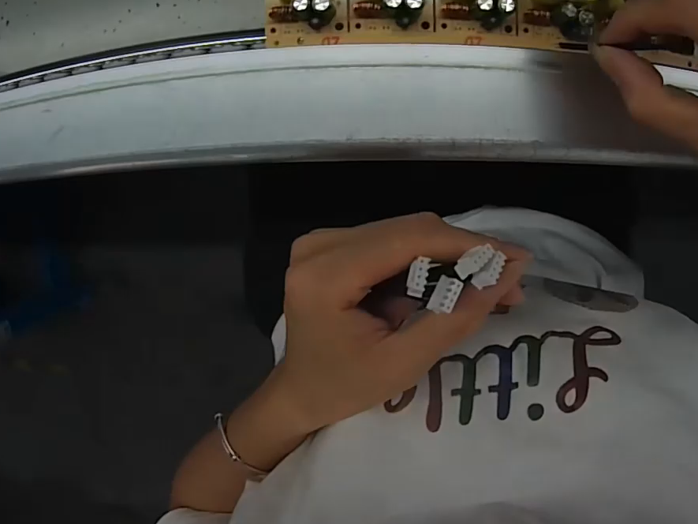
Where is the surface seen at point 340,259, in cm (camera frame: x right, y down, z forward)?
(-0.3, -0.1, 15.7)

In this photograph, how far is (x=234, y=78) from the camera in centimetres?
18.4

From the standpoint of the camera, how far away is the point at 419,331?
0.17m

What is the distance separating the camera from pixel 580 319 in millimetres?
223

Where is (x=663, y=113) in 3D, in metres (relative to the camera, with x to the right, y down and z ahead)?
(0.102, -0.048, 0.129)

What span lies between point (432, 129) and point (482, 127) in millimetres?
21

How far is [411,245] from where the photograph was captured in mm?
154

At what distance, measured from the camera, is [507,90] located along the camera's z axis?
18.0 centimetres

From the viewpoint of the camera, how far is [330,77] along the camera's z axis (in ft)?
0.59

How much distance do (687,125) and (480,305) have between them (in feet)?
0.31

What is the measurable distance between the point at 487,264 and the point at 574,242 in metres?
0.25

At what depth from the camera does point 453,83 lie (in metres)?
0.18

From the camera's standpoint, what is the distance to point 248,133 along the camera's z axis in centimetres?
19.0

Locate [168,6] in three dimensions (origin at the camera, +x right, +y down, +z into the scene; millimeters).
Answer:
(-123, -170, 277)

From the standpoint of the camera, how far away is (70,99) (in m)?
0.19
